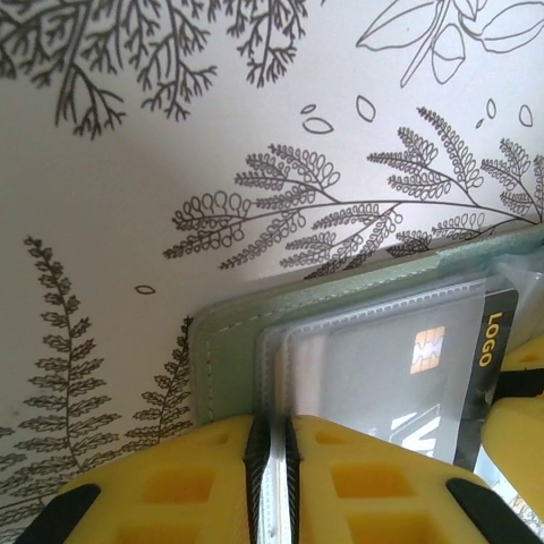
To get the credit card at pixel (x=430, y=346) out of the picture by the shortest sideways route, do I slide it right or left?
[1] left [2] right
2
If the robot kept only the left half of the image, would the black-banded LOGO card at pixel (x=493, y=340) still be visible?
[1] yes [2] no
2
